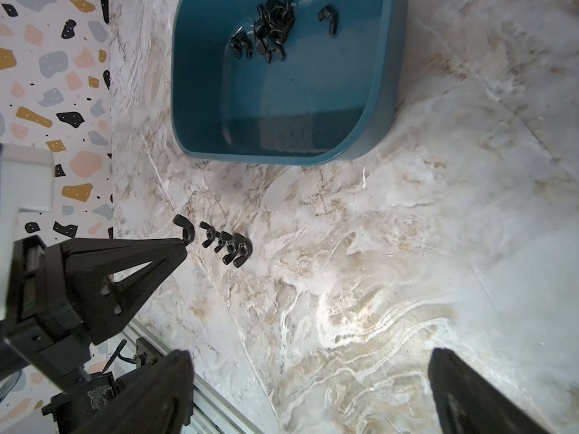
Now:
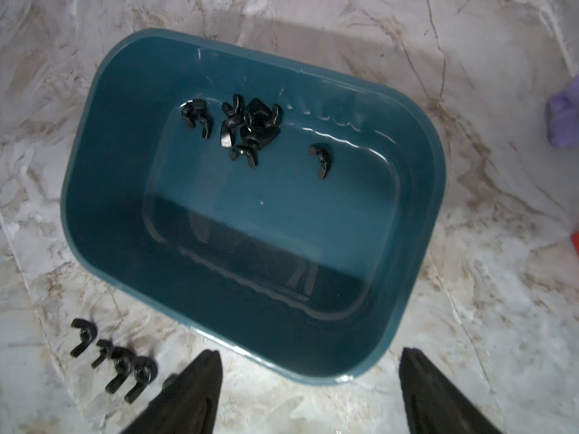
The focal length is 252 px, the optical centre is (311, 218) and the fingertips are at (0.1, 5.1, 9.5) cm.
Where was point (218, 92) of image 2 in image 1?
[250, 14]
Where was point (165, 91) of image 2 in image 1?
[217, 33]
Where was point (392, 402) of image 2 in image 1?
[437, 211]
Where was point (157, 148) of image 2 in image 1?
[223, 82]
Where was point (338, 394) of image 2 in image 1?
[383, 220]
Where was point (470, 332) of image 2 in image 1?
[512, 104]
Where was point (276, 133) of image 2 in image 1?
[293, 18]
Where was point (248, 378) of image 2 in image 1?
[310, 231]
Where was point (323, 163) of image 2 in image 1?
[331, 20]
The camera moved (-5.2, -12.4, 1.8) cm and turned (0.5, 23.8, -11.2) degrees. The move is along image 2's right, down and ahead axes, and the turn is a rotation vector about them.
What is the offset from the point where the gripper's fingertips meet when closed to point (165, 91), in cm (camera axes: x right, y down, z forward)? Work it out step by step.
In image 1: (217, 33)
Lens distortion: small
Without the rotation = (217, 33) rotated by (-0.5, -23.8, 11.2) degrees = (123, -41)
Shift in y = -41 - 91 = -132 px
Pixels from centre = -41 - 218 = -259 px
Depth = (focal length * move down - pixels from centre * move ahead) / shift = (252 * (-12.4) - (-259) * 1.8) / (-132) = (-3124.8 - (-466.2)) / (-132) = -2658.6 / (-132) = 20.1 cm
Right of the camera: about -11.7 cm
Down from the camera: about -9.4 cm
Offset = (right, down, depth) - fingertips = (-11.7, -9.4, 20.1) - (0.1, 5.1, 9.5) = (-11.8, -14.5, 10.6) cm
Between the fingers? no
